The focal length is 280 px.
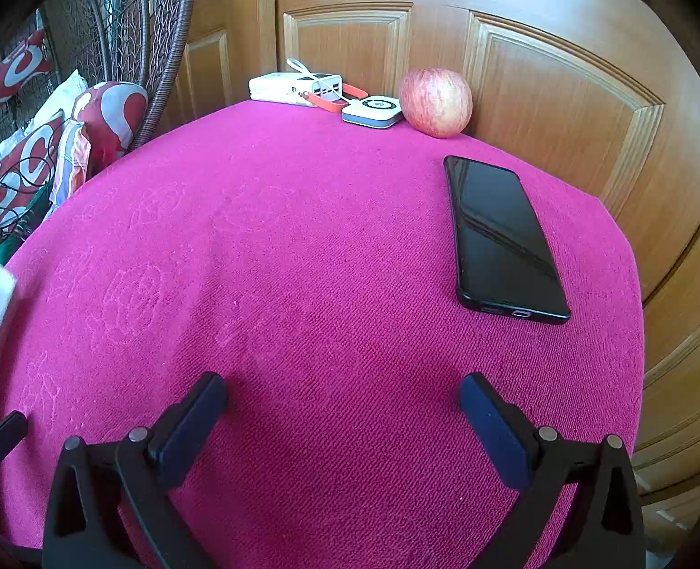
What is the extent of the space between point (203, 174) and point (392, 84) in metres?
0.263

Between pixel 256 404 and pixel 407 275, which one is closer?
pixel 256 404

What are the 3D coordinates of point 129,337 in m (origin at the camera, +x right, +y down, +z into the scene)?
(-0.132, 0.031, 0.128)

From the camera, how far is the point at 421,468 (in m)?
0.095

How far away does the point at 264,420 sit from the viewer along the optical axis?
0.348 feet

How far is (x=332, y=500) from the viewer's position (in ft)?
0.282

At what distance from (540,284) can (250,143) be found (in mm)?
294

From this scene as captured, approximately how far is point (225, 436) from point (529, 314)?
0.546ft

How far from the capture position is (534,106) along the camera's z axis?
0.207 metres

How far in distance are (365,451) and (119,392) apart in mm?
135

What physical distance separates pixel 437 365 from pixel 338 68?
0.413 metres

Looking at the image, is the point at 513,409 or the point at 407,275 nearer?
the point at 513,409

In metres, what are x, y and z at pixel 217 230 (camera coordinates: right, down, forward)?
(-0.094, -0.039, 0.182)

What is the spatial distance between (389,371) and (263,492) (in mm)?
78

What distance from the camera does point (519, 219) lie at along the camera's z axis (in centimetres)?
17.9

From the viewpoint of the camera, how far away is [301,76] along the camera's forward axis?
1.054 feet

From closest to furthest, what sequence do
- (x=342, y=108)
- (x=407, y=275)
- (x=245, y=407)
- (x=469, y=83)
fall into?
(x=245, y=407) → (x=407, y=275) → (x=469, y=83) → (x=342, y=108)

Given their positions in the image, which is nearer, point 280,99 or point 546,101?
point 546,101

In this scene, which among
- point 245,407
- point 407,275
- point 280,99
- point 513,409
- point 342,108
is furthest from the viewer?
point 280,99

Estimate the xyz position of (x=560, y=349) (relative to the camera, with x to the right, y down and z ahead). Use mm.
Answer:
(122, 37, 125)

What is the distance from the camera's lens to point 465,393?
0.105 m

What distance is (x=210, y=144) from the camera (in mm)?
271

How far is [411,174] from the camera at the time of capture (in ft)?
0.726
